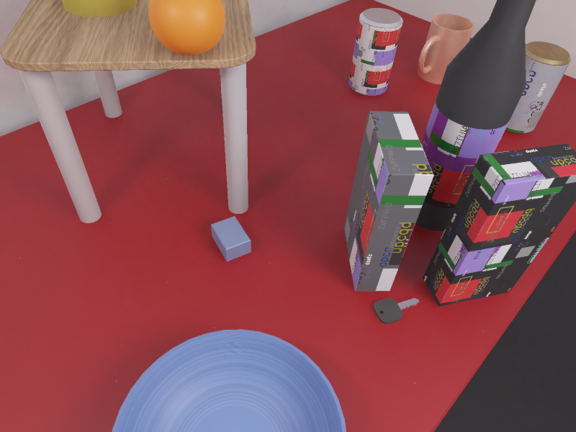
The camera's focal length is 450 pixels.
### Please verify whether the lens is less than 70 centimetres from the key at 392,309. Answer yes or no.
yes

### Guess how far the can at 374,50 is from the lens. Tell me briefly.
Close to 69.3 centimetres.

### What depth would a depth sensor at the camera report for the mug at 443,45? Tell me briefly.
I'd say 74.6 centimetres.

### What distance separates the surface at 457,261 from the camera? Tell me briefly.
42.5 centimetres or so.

